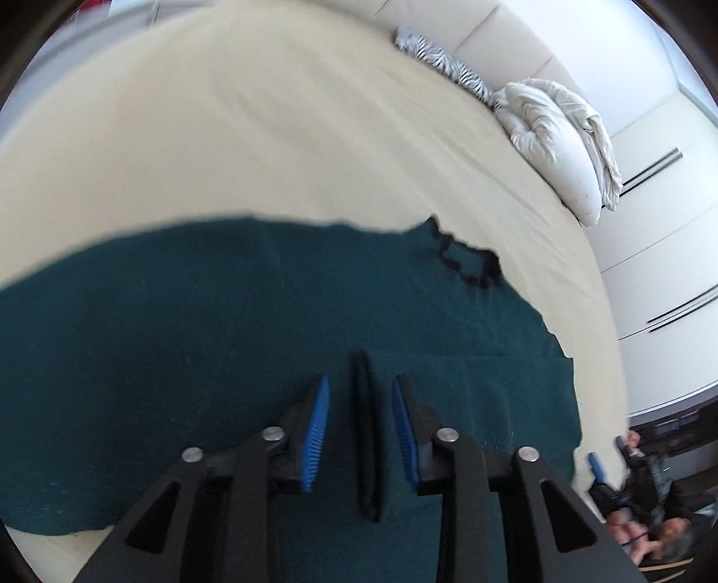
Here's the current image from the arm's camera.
Compute the depth of pixel (x=524, y=185) in camera coordinates. In centimeters, please. Number only.
Answer:
60.0
Camera distance of the beige bed at (x=269, y=135)? In centimeters, please. Number only.
Answer:
19.4
Pixel (x=531, y=224) — depth? In centimeters, please. Number only.
Answer:
48.2
